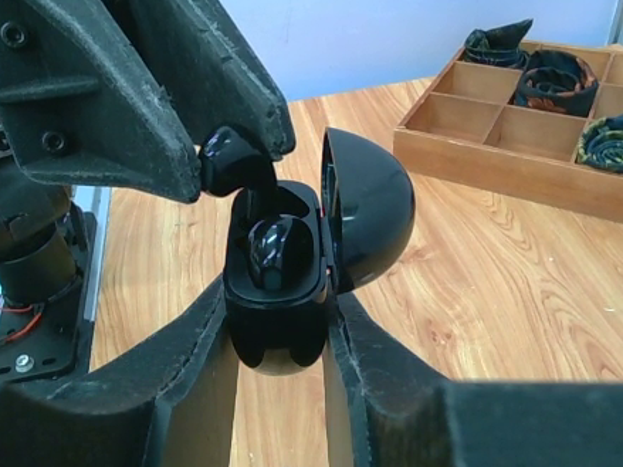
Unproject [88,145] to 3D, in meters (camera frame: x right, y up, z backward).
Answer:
(-0.059, 0.023, -0.144)

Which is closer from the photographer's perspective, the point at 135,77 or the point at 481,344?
the point at 135,77

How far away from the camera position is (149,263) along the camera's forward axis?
520 mm

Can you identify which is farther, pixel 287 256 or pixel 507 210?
pixel 507 210

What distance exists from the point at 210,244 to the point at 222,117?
0.41 meters

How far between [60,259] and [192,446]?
1.410 ft

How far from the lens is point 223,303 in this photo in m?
0.12

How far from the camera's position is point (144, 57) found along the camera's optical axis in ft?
0.50

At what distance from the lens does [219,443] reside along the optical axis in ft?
0.35

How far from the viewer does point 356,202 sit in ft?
0.33

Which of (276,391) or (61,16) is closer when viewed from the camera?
(61,16)

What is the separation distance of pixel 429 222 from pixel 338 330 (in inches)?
17.25

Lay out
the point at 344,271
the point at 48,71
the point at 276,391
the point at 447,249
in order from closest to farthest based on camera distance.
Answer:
the point at 344,271 → the point at 48,71 → the point at 276,391 → the point at 447,249

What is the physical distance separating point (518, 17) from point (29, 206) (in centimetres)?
66.3

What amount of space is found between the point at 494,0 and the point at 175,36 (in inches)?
27.84

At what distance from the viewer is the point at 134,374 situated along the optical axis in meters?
0.08

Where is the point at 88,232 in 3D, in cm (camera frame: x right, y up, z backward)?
(-22.2, 0.2, -54.6)

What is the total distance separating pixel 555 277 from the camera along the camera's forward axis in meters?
0.46

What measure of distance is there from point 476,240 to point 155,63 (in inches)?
16.14

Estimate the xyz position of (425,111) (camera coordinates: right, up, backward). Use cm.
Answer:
(12.7, 13.6, -61.3)

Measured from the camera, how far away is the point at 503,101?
64.4 centimetres

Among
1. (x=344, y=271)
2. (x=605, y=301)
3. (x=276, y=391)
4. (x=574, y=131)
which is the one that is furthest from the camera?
(x=574, y=131)

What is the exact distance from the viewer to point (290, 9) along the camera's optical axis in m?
0.68
